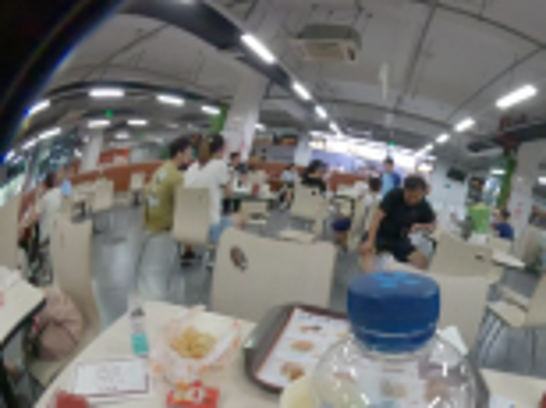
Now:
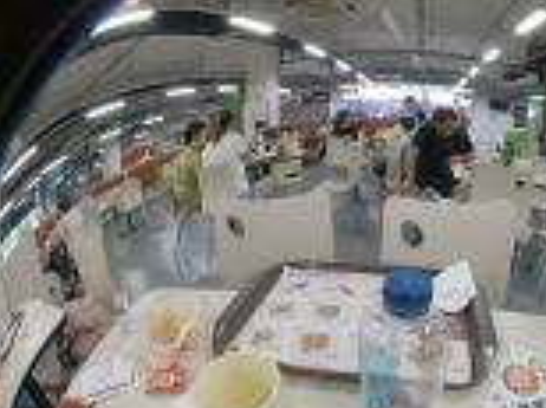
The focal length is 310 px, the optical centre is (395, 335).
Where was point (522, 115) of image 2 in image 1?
[478, 187]
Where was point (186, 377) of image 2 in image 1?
[217, 396]
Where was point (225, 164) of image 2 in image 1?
[205, 190]
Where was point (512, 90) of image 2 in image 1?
[473, 161]
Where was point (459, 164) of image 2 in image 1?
[419, 233]
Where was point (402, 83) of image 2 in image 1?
[370, 140]
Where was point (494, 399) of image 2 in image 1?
out of view
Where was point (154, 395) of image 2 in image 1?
out of view
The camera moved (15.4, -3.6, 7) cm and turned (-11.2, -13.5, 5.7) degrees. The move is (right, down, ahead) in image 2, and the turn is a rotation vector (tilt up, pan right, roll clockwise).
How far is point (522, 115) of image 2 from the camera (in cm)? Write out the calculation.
Same point in image 1: (478, 187)
Lens distortion: too large to triangulate
Estimated depth ~ 503.0 cm
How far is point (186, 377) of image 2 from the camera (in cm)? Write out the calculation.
Same point in image 1: (217, 396)
Lens distortion: too large to triangulate
Estimated depth ~ 37.3 cm
